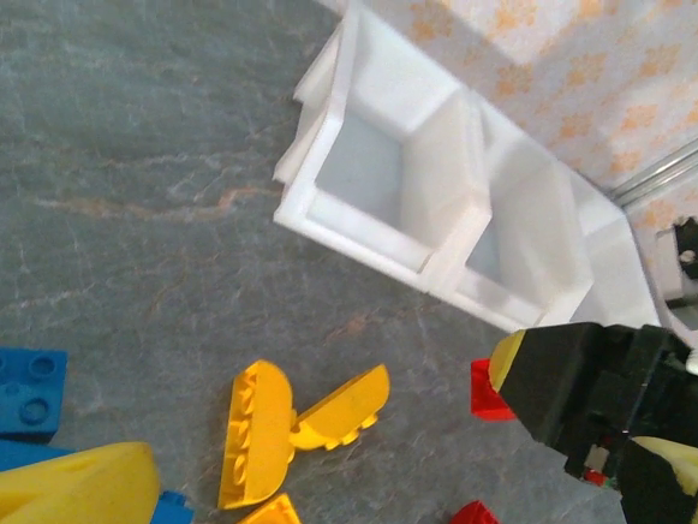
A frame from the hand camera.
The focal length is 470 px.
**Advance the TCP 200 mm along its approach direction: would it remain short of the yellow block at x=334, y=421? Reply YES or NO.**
NO.

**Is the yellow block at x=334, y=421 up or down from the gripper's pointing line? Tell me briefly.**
It's down in the gripper's frame.

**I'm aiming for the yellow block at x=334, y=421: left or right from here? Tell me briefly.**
Should be left.

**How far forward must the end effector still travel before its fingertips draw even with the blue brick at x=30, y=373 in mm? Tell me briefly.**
74 mm forward.

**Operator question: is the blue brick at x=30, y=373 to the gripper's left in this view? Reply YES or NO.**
YES.

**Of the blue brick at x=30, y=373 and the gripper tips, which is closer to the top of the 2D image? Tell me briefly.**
The blue brick at x=30, y=373 is closer to the top edge than the gripper tips.

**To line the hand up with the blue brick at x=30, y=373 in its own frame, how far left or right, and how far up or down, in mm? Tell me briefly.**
Move the gripper 133 mm left and 33 mm down.

